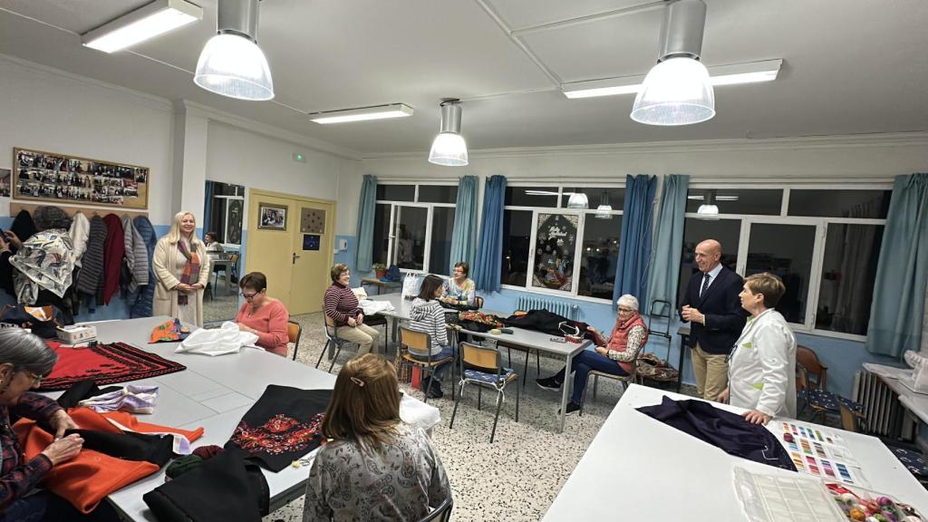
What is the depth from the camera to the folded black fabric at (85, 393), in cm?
177.4
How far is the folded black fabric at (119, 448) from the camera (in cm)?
145.1
